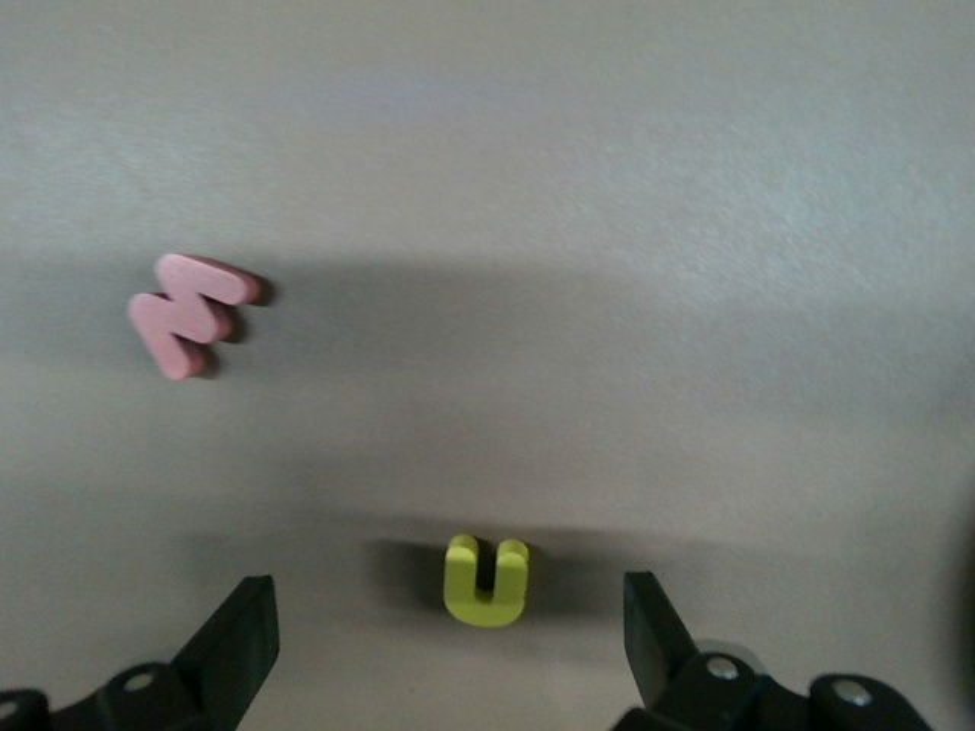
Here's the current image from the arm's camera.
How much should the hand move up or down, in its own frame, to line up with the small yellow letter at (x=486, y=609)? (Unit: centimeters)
Move 0.9 cm down.
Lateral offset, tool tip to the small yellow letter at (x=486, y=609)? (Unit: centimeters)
Should be 1.0 cm to the right.
